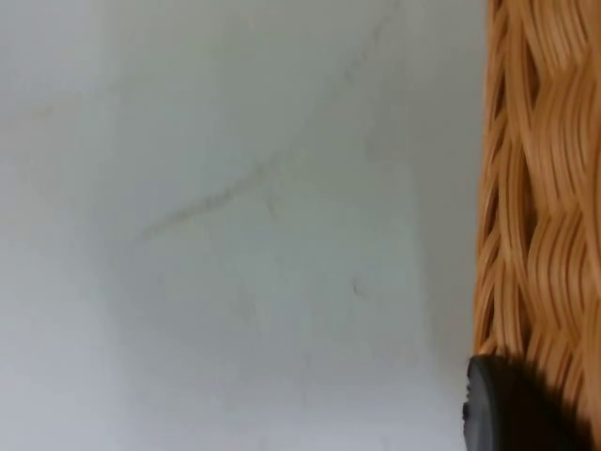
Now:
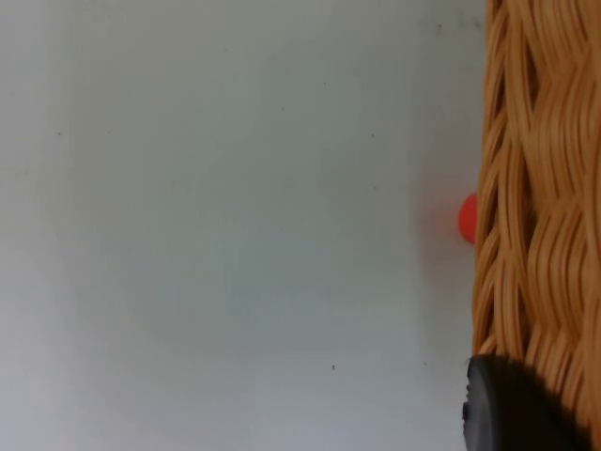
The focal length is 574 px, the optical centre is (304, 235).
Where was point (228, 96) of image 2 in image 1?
out of view
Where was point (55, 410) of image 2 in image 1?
out of view
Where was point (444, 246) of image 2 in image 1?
out of view
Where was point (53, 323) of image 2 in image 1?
out of view
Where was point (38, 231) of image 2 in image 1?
out of view
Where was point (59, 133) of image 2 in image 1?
out of view
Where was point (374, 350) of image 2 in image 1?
out of view
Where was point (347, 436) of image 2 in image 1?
out of view
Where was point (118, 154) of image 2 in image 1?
out of view
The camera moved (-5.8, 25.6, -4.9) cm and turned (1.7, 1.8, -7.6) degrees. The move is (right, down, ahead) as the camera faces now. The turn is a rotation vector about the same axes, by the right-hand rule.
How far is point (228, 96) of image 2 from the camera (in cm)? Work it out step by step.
Same point in image 1: out of view, so can't triangulate
Depth ≈ 26.2 cm
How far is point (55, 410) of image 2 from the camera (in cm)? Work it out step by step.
Same point in image 1: out of view, so can't triangulate
Depth ≈ 24.3 cm
